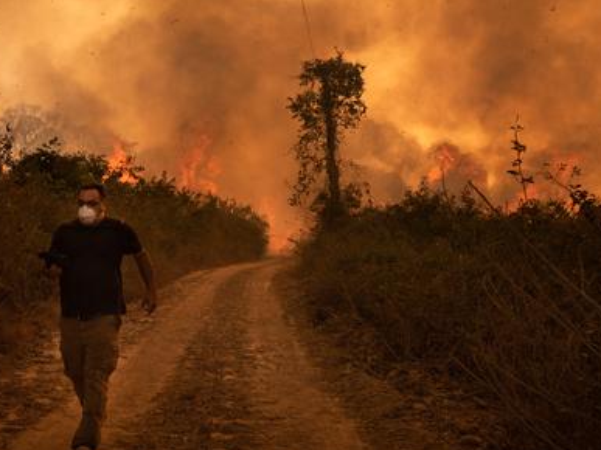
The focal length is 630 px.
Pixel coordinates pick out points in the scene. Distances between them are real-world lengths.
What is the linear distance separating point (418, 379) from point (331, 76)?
87.3ft

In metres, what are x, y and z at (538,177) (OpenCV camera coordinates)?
(1.73, -0.35, 4.78)

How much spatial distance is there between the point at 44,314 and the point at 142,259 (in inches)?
270

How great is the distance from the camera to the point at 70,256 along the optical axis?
5.29 metres

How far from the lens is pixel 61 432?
587 centimetres

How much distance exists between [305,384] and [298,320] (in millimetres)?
5155

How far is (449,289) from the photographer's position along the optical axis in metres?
9.54

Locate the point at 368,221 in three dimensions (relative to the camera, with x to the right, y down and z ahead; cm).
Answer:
(256, -14, 2426)

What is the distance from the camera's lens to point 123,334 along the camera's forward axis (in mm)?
11073

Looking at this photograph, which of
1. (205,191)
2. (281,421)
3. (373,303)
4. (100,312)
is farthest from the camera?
(205,191)

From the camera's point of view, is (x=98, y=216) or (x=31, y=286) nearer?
(x=98, y=216)

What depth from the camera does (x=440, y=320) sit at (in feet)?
28.9

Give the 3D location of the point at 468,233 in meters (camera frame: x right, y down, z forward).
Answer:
(3.85, 0.20, 14.96)

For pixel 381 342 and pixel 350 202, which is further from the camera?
pixel 350 202

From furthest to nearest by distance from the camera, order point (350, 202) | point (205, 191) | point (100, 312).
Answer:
point (205, 191) > point (350, 202) > point (100, 312)

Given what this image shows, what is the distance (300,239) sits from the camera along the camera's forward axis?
29339mm

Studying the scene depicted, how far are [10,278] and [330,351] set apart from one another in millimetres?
5986

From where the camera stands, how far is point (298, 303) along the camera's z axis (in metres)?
15.6

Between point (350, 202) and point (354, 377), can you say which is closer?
point (354, 377)

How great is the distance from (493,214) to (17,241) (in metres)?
10.2

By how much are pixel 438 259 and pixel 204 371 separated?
21.4 feet

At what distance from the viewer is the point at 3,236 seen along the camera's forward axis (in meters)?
10.9

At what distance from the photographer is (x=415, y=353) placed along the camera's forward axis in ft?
29.0
